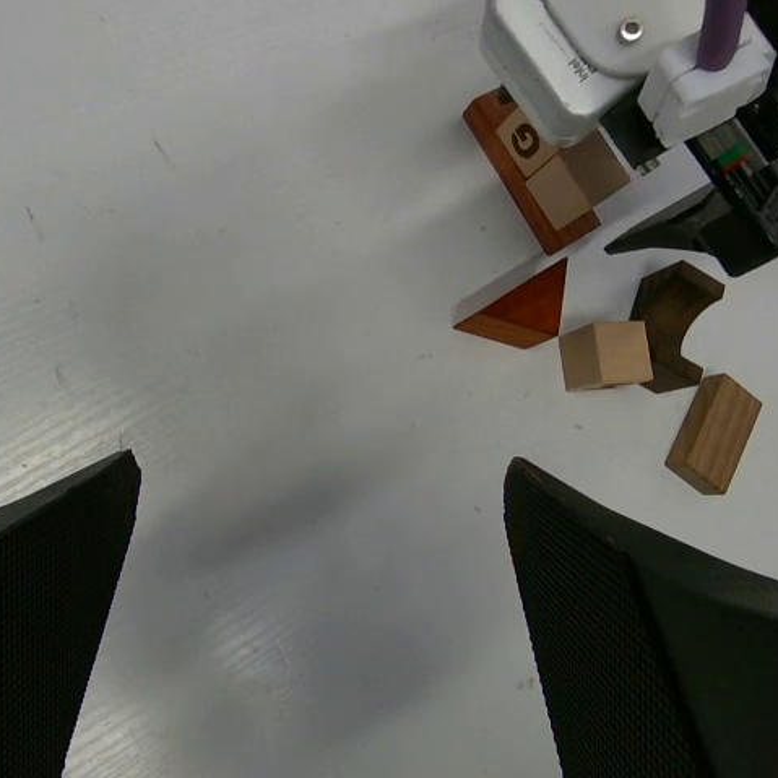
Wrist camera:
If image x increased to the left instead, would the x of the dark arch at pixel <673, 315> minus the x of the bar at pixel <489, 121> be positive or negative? negative
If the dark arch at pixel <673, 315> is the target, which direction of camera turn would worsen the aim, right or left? left
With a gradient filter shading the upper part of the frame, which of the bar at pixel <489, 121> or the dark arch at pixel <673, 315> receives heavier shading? the bar
